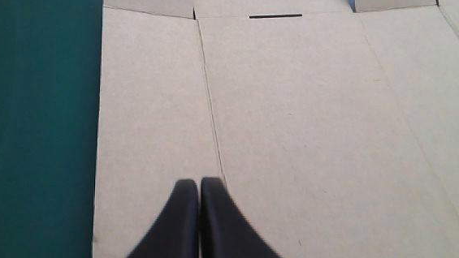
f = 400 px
How far in front of the end effector tip, along its axis, is the box at (288, 107)?
[1] 22.3 cm
[2] 38.2 cm
1
how far left or right do the fingers have to go to be in line with the box at (288, 107)
[1] 8.2 cm left
[2] 8.2 cm right
2
